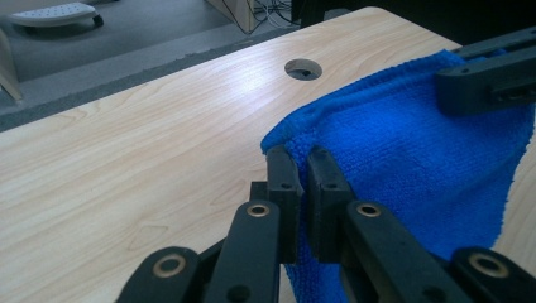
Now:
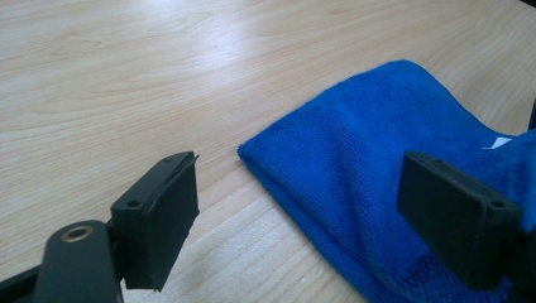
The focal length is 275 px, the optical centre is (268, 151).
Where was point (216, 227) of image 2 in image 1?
out of view
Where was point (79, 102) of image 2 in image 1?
out of view
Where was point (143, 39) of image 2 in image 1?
[207, 218]
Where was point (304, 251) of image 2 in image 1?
out of view
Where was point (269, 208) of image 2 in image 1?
out of view
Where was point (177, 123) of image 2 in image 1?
out of view
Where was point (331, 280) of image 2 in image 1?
out of view
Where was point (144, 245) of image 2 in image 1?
on the gripper
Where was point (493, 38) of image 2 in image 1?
out of view
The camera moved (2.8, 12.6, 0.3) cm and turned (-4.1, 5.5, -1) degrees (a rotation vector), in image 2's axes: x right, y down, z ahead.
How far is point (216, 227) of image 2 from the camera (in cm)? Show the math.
Match in image 1: out of view, so can't triangulate
Depth ~ 13.7 cm
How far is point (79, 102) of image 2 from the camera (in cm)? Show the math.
Match in image 1: out of view, so can't triangulate
Depth ~ 17.2 cm
